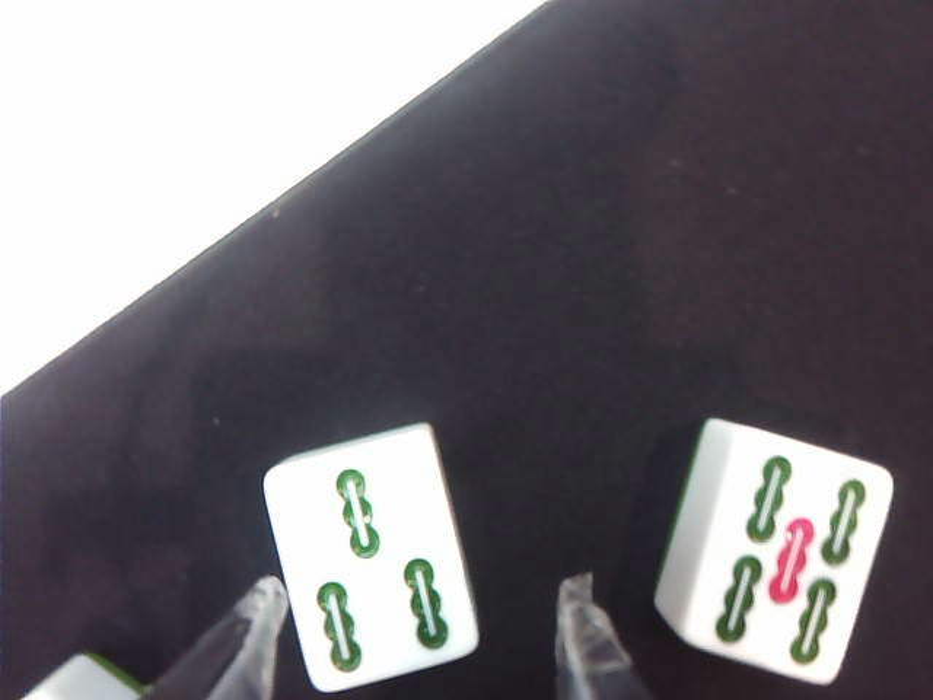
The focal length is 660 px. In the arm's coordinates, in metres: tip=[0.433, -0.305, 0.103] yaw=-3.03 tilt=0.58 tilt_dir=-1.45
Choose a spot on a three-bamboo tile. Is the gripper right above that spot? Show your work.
Three-bamboo tile: pixel (371, 553)
Going straight down, the gripper lands at: (429, 564)
Offset right in the image ≈ -0.011 m
Offset up in the image ≈ 0.002 m
Image right, in the arm's axes = (cos(yaw), sin(yaw)) = (cos(-3.03), sin(-3.03)) = (-0.994, -0.111)
Image up, in the arm's axes = (-sin(yaw), cos(yaw)) = (0.111, -0.994)
Move = offset right × image right + offset up × image up = -0.011 × (-0.994, -0.111) + 0.002 × (0.111, -0.994) = (0.011, -0.001) m
New position = tip + move = (0.433, -0.305) + (0.011, -0.001) = (0.444, -0.306) m
Distance to move = √(0.011² + (-0.001)²) = 0.011 m
Lined up (within 0.02 m)? 0.011 < 0.02, so yes
